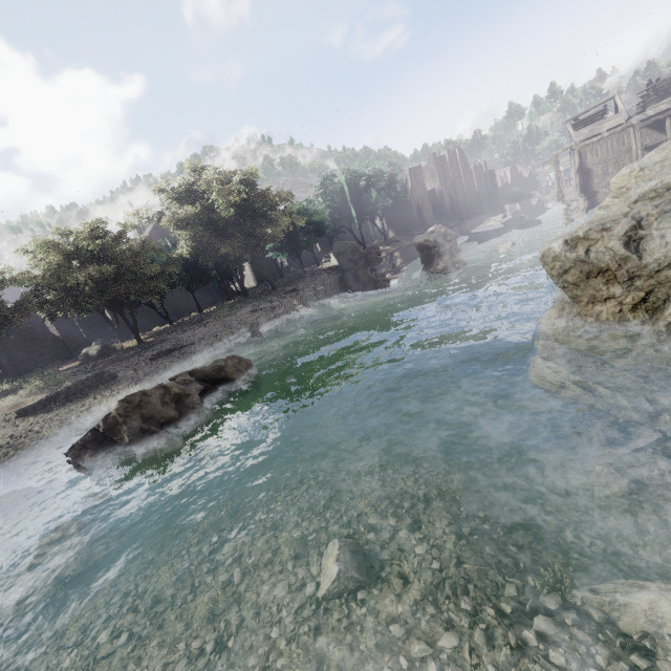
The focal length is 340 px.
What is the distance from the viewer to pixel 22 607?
20.8 ft

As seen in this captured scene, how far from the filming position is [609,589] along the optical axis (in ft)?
12.9

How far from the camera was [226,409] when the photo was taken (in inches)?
463

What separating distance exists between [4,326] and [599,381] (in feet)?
95.2

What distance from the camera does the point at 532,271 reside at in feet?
62.7

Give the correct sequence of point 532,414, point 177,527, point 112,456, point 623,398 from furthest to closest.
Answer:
point 112,456 → point 532,414 → point 177,527 → point 623,398

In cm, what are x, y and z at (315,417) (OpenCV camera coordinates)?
(-61, 247, 1007)

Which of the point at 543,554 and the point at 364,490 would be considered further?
the point at 364,490

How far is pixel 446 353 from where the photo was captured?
1187 cm

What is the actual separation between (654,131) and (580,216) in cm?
1867

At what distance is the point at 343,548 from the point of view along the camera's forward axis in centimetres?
489

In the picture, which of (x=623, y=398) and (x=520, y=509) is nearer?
(x=520, y=509)

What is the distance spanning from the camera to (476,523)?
519cm

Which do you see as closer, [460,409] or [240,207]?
[460,409]

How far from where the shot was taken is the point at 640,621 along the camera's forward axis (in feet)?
11.6

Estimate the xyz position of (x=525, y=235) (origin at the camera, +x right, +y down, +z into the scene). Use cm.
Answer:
(1775, -934, 3130)

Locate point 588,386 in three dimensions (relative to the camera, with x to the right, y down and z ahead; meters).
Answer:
(4.86, 0.98, 6.43)

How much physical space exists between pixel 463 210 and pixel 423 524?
74707 mm

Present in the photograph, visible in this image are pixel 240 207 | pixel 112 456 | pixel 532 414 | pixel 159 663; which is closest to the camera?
pixel 159 663

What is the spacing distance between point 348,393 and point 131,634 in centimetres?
745

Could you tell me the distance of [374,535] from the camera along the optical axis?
5332 mm

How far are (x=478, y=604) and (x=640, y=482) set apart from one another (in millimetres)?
3610

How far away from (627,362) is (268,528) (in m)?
7.91
